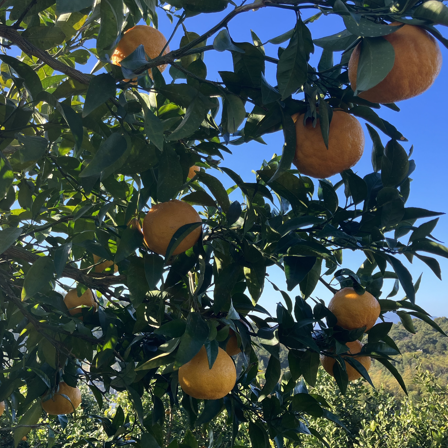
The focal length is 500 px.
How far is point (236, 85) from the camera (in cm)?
57.1
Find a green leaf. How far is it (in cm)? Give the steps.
Location: (294, 61)
Edges: (284, 100), (303, 22)
Span in the image = √((303 − 284)² + (100 − 22)²) = 80 px
Actual span ≈ 7.9 cm
Distance from the camera = focal length × actual span ÷ span in the image = 500 × 7.9 ÷ 80 = 49.4 cm
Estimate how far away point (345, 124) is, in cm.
55.3
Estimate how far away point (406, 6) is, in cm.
45.3
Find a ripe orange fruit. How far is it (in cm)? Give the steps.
Location: (404, 67)
Edges: (361, 98), (436, 42)
Span in the image = √((436 − 361)² + (98 − 42)²) = 94 px
Actual span ≈ 9.2 cm
Distance from the camera = focal length × actual span ÷ span in the image = 500 × 9.2 ÷ 94 = 48.9 cm
